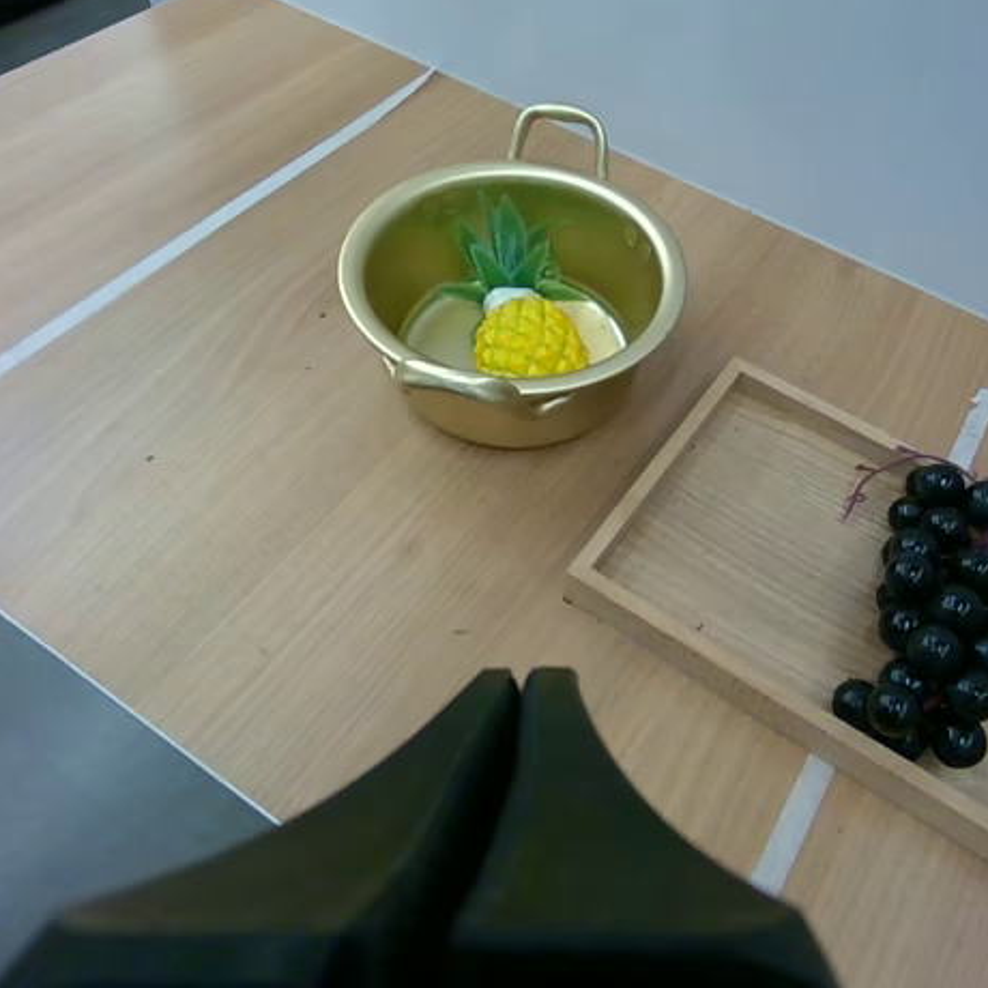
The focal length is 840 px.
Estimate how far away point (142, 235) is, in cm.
48.7
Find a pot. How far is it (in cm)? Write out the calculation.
Pixel: (617, 248)
Opposite edges: (441, 168), (606, 420)
Span in pixels = √((606 - 441)² + (420 - 168)²) = 301 px
Physical span ≈ 16.0 cm
Depth = focal length · physical span / span in pixels = 840 · 16.0 / 301 = 44.7 cm
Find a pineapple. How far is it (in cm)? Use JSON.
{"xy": [525, 338], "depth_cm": 39.4}
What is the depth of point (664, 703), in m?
0.356
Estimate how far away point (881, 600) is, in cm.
36.3
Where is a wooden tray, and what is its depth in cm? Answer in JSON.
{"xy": [727, 563], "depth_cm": 38.8}
